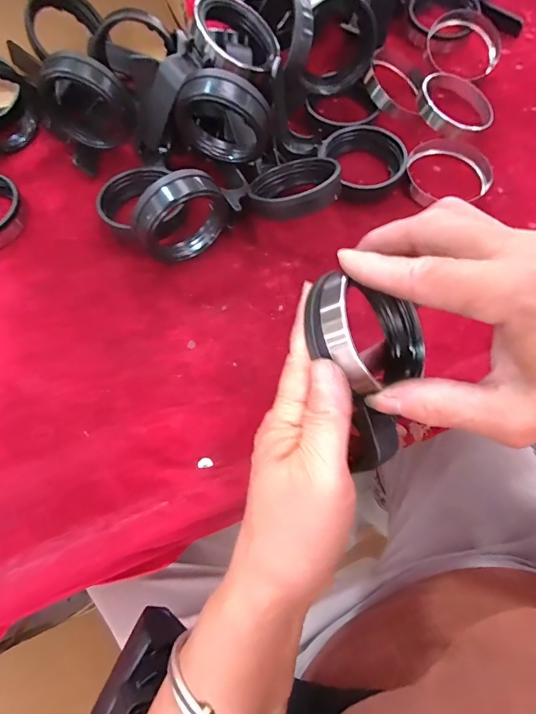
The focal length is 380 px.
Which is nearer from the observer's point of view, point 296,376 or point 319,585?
point 319,585

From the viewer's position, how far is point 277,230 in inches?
12.45

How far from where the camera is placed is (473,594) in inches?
10.92

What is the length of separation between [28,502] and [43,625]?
1.611ft

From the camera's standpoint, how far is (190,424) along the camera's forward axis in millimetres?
259

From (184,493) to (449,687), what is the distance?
0.569 feet

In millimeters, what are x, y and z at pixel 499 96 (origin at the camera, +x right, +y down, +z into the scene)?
(231, -260, 378)

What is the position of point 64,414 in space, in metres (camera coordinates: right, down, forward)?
(-0.140, 0.040, 0.261)

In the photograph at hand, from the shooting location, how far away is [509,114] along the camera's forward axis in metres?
0.366

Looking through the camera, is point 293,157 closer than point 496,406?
No

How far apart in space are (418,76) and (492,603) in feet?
1.503

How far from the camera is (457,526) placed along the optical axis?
364mm

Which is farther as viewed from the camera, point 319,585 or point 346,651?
point 346,651

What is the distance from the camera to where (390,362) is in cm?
22.2

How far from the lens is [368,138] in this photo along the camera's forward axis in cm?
33.1

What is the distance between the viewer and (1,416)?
0.258 metres

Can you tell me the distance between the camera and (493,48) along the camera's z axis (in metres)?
0.388

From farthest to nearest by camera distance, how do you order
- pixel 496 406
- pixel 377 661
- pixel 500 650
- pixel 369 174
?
pixel 369 174 > pixel 377 661 > pixel 500 650 > pixel 496 406

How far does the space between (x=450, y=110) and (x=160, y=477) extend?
1.405 ft

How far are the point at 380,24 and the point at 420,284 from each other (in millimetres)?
351

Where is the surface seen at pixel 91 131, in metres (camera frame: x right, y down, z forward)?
(-0.165, -0.210, 0.354)

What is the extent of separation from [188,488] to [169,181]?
21.0cm

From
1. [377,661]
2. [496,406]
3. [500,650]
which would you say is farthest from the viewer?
[377,661]
